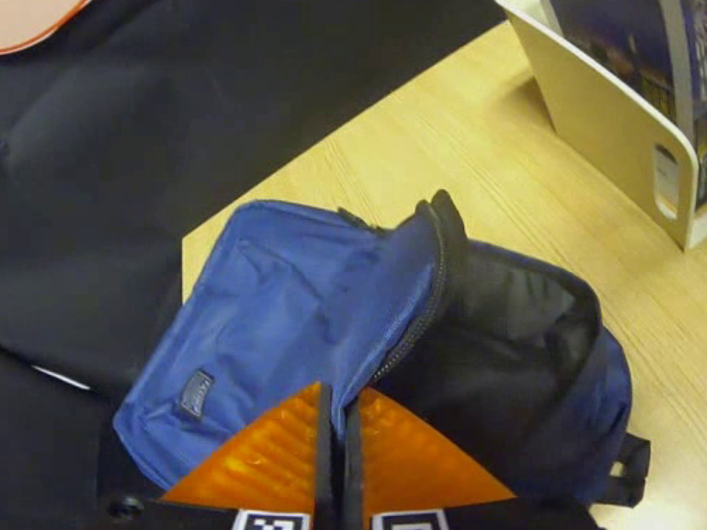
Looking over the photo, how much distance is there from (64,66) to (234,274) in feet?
1.152

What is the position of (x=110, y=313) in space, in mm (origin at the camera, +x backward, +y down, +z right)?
(-648, 101, -384)

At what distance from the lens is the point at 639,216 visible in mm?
349

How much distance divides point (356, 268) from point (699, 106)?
295 mm

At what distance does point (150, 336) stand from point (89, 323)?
0.369 feet

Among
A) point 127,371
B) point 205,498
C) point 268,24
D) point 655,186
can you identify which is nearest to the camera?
point 205,498

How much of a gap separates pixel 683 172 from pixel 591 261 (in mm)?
145

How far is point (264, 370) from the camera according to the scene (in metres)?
0.353

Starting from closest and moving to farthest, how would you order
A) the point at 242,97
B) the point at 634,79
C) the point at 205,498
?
the point at 205,498, the point at 634,79, the point at 242,97

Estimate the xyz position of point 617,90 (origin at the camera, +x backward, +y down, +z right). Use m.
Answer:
(-0.239, -0.121, 0.176)

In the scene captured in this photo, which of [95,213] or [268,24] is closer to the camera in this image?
[268,24]

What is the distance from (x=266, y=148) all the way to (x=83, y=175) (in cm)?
26.6

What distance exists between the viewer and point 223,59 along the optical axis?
1.540ft

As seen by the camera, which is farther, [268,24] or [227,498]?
[268,24]

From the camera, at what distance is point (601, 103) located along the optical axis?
0.277m

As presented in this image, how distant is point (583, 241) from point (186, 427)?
1.265 feet

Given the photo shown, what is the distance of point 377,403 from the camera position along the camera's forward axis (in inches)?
5.22

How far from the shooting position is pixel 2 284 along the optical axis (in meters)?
0.509

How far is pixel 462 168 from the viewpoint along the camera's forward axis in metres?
0.482

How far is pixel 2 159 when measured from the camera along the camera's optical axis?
450mm

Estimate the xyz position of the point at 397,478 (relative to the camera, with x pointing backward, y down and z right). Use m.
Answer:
(-0.095, 0.057, 0.011)

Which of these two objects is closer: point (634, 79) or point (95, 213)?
point (634, 79)

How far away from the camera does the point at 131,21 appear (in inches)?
15.17
